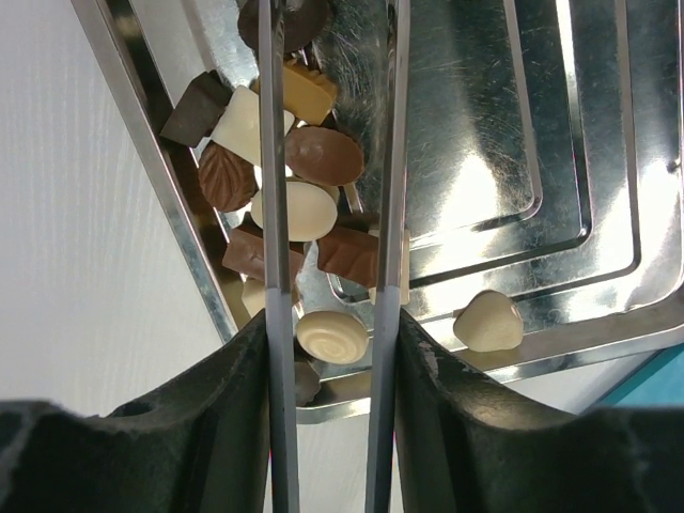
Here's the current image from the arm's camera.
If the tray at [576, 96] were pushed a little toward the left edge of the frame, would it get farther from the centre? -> no
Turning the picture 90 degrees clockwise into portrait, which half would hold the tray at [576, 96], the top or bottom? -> bottom
